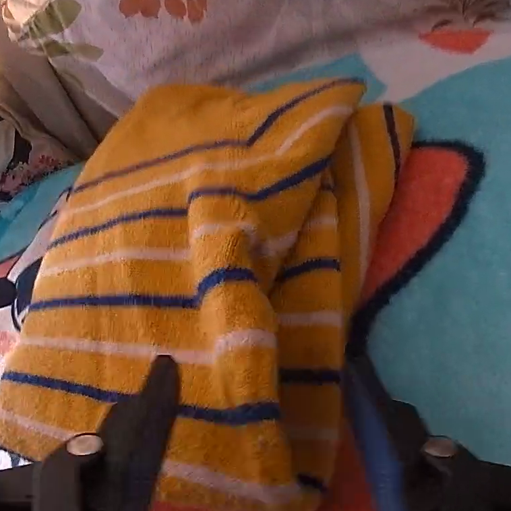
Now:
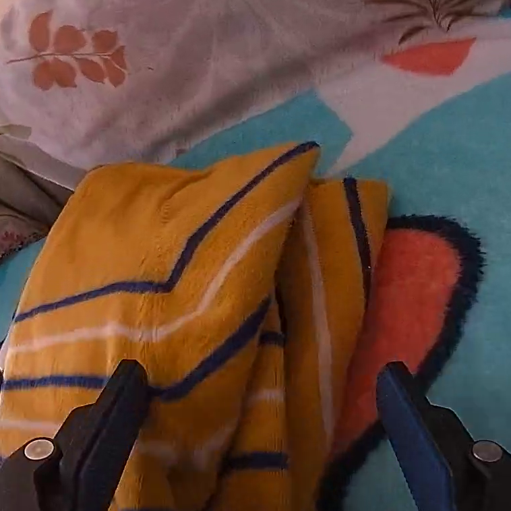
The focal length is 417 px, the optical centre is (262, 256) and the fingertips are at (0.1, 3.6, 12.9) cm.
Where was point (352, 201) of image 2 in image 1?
[389, 119]
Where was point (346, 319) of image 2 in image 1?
[381, 190]
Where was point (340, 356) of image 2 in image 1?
[373, 216]
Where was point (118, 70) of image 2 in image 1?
[199, 10]
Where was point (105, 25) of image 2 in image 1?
out of view
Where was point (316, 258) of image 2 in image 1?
[360, 149]
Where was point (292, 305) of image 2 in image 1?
[340, 175]
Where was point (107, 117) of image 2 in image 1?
[177, 50]
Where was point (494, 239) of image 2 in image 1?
[495, 152]
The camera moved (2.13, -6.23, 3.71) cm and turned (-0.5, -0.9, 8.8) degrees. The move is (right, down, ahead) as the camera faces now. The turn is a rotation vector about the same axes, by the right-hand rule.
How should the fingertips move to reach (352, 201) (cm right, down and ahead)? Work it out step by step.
In image 1: (389, 119)
Lens distortion: too large to triangulate
Depth ~ 16.9 cm
Right of the camera = (x - centre x) * depth / focal length = (352 - 262) * 16.9 / 417 = 3.6 cm
Down from the camera = (y - centre y) * depth / focal length = (201 - 256) * 16.9 / 417 = -2.2 cm
Offset = (right, down, depth) - fingertips = (3.6, -2.2, 16.9) - (0.1, 3.6, 12.9) = (3.5, -5.8, 4.0) cm
Would closing now pinch that exact spot? no
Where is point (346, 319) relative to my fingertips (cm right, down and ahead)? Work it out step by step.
In image 1: (381, 190)
Lens distortion: small
Without the rotation = (381, 190) rotated by (0.5, 0.9, -8.8) degrees = (376, 168)
Disparity in y = 168 - 319 = -151 px
Pixels from centre = 168 - 256 = -88 px
Depth = (focal length * move down - pixels from centre * move ahead) / disparity = (417 * (-6.23) - (-88) * 3.71) / (-151) = (-2597.91 - (-326.48)) / (-151) = -2271.43 / (-151) = 15.0 cm
Right of the camera = (x - centre x) * depth / focal length = (346 - 262) * 15.0 / 417 = 3.0 cm
Down from the camera = (y - centre y) * depth / focal length = (319 - 256) * 15.0 / 417 = 2.3 cm
Offset = (right, down, depth) - fingertips = (3.0, 2.3, 15.0) - (0.1, 3.6, 12.9) = (2.9, -1.3, 2.1) cm
Would closing now pinch that exact spot? no
